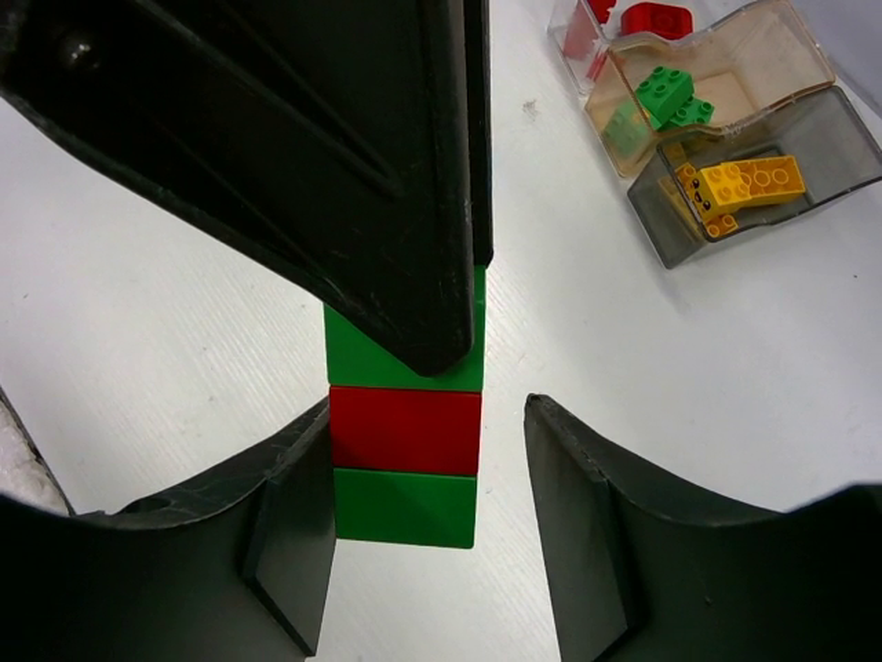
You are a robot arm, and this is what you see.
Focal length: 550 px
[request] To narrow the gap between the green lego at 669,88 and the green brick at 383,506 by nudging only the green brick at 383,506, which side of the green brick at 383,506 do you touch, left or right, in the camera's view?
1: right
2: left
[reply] 2
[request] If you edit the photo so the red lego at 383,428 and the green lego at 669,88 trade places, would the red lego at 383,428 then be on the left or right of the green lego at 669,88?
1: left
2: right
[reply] 2
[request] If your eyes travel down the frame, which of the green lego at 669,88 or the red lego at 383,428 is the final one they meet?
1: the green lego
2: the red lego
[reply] 2
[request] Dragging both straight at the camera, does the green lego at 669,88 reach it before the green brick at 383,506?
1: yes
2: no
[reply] 2
